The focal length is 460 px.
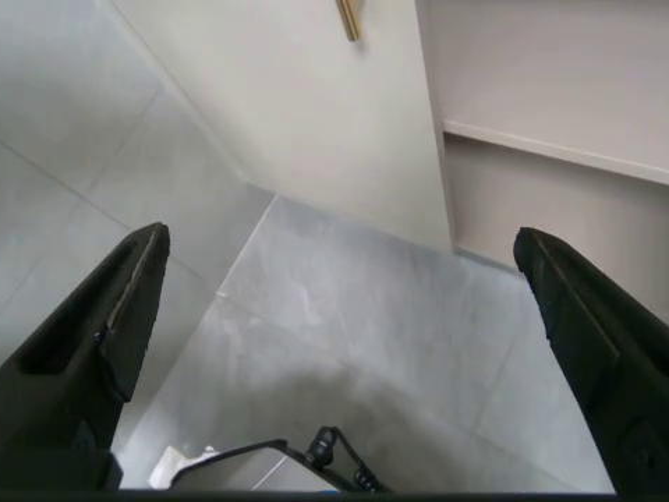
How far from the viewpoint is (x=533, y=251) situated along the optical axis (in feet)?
0.408

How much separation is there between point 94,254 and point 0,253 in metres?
0.124

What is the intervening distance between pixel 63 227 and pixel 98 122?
0.148 meters

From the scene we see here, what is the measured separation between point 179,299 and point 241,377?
0.598 ft

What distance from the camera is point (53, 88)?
50.8cm

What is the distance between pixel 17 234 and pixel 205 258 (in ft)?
1.098

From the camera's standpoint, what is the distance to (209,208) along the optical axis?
0.788 metres

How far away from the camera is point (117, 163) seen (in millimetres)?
612

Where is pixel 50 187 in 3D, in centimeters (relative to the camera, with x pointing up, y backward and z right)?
(8.0, -54.5, -35.7)

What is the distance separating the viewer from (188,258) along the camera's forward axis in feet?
2.601

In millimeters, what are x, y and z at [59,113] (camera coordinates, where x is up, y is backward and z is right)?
(166, -522, -333)

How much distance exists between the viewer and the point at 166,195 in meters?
0.703

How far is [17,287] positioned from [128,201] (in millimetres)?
185

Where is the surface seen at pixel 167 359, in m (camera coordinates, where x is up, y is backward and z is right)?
(-0.205, -0.837, -0.316)

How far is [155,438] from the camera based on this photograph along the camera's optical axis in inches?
32.63

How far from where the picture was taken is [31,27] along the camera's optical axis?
46.7 centimetres

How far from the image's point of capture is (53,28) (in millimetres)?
481

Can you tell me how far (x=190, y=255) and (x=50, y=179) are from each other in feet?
0.941
